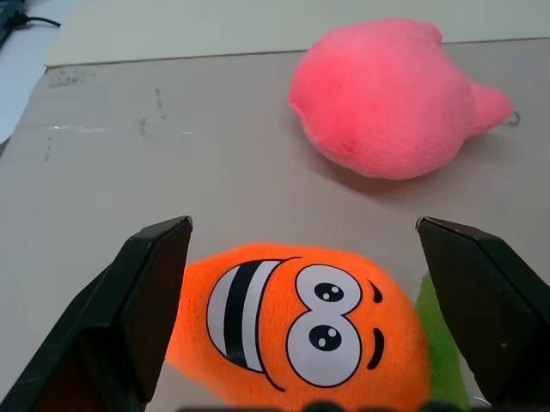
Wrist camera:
Q1. For this image, determine the depth of the surface at x=418, y=105.
A: 0.74m B: 0.43m C: 0.25m D: 0.15m
A1. D

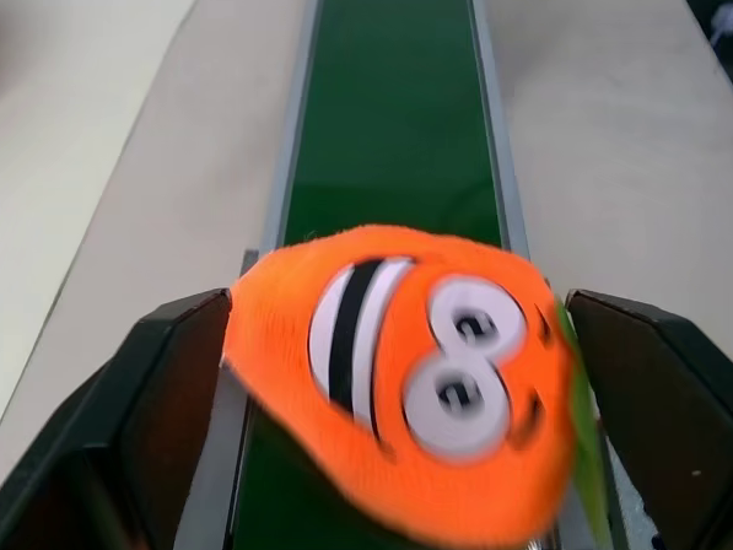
Q2. For this image, determine the depth of the surface at x=457, y=253.
A: 0.11m B: 0.24m C: 0.16m D: 0.34m
A2. A

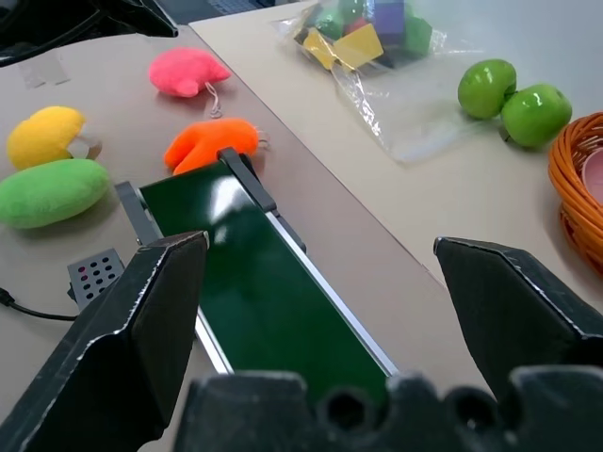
Q3. For this image, determine the depth of the surface at x=341, y=266.
A: 0.14m B: 0.09m C: 0.34m D: 0.22m
A3. C

